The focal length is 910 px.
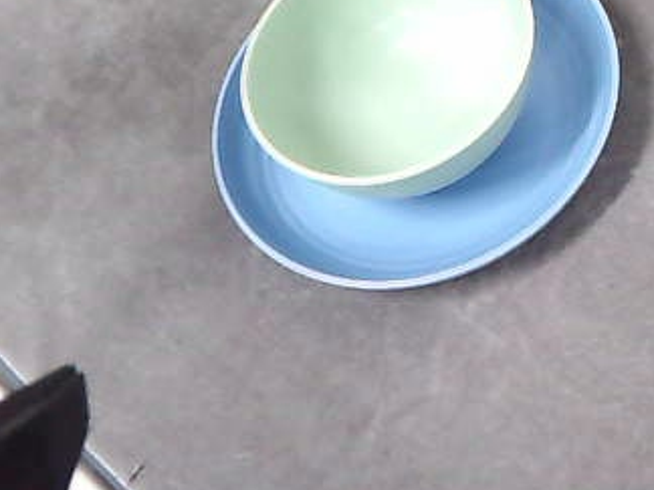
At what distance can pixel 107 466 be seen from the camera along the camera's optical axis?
0.43 metres

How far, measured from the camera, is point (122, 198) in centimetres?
49.4

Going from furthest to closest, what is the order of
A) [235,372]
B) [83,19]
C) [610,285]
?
1. [83,19]
2. [235,372]
3. [610,285]

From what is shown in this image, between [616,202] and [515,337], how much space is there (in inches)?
2.95

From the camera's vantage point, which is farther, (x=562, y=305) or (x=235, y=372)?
(x=235, y=372)

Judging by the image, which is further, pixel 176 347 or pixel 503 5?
pixel 176 347

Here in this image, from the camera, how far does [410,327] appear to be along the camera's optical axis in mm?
402

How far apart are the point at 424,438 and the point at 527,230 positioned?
0.315 ft

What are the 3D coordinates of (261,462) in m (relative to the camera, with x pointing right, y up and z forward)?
(-0.027, -0.093, 0.403)

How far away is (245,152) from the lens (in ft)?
1.50

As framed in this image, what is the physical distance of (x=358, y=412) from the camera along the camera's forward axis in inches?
15.56

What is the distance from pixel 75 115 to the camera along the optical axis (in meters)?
0.53

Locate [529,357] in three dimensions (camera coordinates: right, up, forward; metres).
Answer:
(0.084, -0.047, 0.375)

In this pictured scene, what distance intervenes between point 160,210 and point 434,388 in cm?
18.1

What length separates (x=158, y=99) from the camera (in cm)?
51.5

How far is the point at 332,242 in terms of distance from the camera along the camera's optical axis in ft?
1.41

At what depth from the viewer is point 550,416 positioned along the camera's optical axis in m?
0.36

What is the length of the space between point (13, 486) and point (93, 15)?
1.620ft

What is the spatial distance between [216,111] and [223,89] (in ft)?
0.05

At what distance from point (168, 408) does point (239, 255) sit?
78 mm

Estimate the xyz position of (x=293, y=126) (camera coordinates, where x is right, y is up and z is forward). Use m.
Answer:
(-0.016, 0.056, 0.430)

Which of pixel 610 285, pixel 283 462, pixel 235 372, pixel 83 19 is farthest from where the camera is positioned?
pixel 83 19

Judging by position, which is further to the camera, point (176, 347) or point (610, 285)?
point (176, 347)
